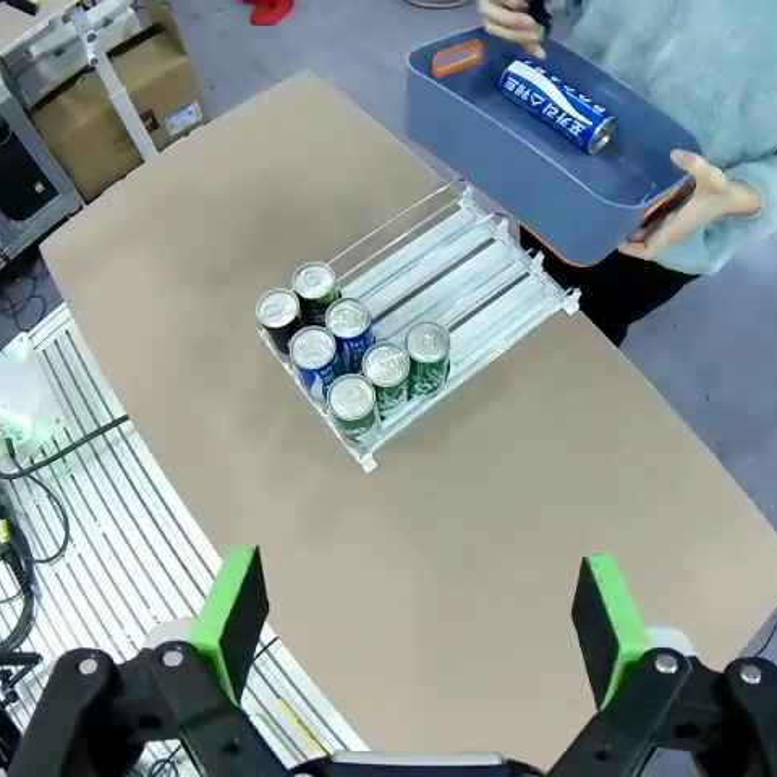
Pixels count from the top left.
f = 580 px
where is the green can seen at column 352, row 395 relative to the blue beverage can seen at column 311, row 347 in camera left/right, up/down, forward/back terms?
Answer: right: 1.8 inches; down: 2.1 inches; back: 0.6 inches
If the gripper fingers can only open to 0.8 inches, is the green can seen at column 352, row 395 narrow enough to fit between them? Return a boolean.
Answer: false
